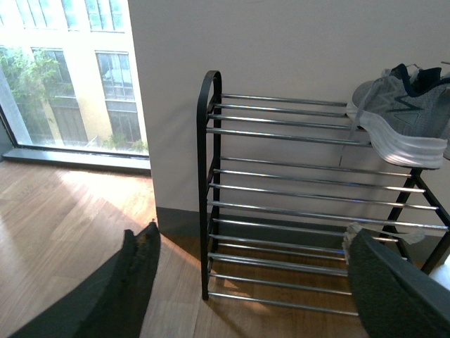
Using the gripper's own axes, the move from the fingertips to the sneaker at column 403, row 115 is 20.9 cm to the right, 3.9 cm down and 25.0 cm forward.
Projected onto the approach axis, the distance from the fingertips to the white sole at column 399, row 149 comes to 22.9 cm.
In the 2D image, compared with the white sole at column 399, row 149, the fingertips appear lower.
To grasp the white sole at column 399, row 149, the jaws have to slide right.
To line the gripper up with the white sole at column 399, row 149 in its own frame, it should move 20.3 cm to the right and 7.5 cm down.
